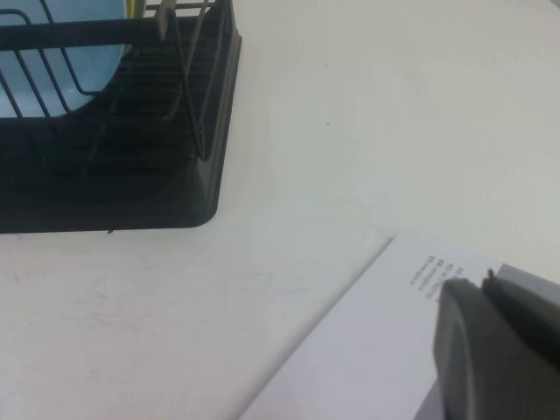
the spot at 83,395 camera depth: 9.5 inches
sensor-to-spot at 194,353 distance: 10.1 inches
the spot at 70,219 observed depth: 12.8 inches
